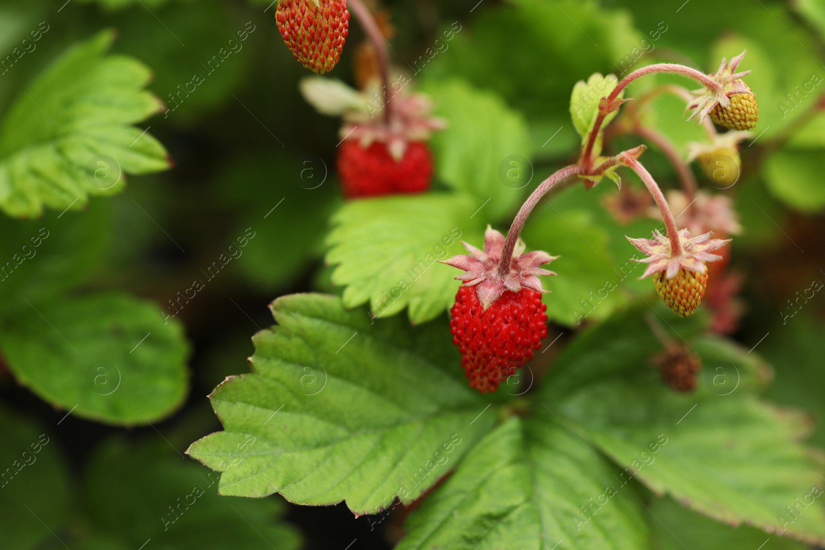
the red ripe strawberry seen at (x=497, y=310) camera depth: 4.8in
the green leaf seen at (x=343, y=411) range from camera: 5.2in
lens-to-unripe yellow strawberry seen at (x=681, y=290) distance: 4.5in
the unripe yellow strawberry seen at (x=681, y=290) distance from the strawberry calyx seen at (x=491, y=271): 0.9in
the hairy stem seen at (x=629, y=79) distance from viewpoint: 4.4in
